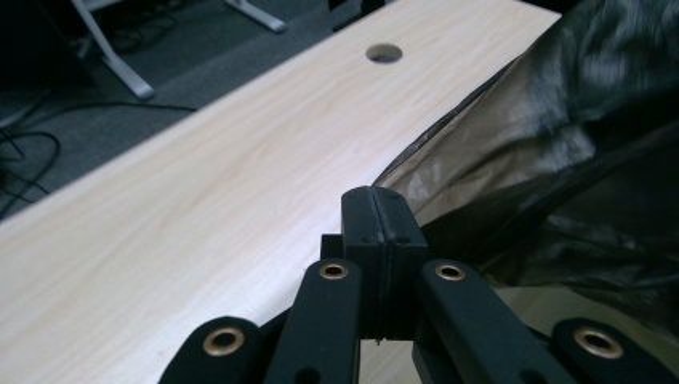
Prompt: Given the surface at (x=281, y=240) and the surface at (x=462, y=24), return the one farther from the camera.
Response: the surface at (x=462, y=24)

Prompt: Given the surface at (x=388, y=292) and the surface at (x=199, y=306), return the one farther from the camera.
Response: the surface at (x=199, y=306)

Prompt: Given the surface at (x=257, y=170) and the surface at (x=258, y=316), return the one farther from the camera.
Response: the surface at (x=257, y=170)

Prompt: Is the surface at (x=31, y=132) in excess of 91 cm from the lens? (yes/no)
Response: yes

